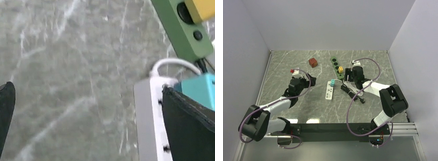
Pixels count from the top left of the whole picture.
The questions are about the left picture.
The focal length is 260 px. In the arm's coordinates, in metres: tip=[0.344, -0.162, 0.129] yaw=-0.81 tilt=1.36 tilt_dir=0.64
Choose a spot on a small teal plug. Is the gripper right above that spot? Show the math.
Small teal plug: at (202, 92)
Where the gripper would land: (32, 125)
Error right in the picture ≈ 0.146 m
Error up in the picture ≈ 0.035 m
Picture right, in the arm's axes = (cos(yaw), sin(yaw)) = (cos(-0.81), sin(-0.81)) = (0.689, -0.724)
Picture up, in the arm's axes = (-sin(yaw), cos(yaw)) = (0.724, 0.689)
Move = error right × picture right + error up × picture up = 0.146 × (0.689, -0.724) + 0.035 × (0.724, 0.689) = (0.126, -0.082) m
Goal = tip + move = (0.344, -0.162) + (0.126, -0.082) = (0.470, -0.244) m
Length of the move = √(0.126² + (-0.082)²) = 0.150 m
Lined up (within 0.02 m)? 0.150 ≥ 0.02, so no
